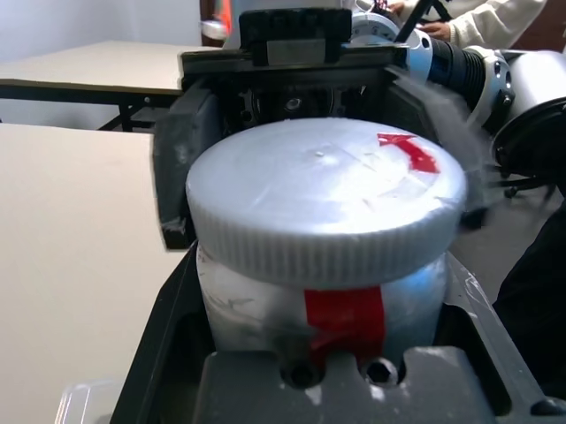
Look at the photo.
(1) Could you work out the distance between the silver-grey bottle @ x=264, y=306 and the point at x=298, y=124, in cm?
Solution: My estimate is 5.4 cm.
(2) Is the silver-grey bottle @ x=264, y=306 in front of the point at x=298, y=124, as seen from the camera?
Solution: Yes
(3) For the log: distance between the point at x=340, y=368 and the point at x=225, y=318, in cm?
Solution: Straight line: 2.7 cm.
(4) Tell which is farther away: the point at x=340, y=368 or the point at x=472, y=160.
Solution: Probably the point at x=472, y=160.
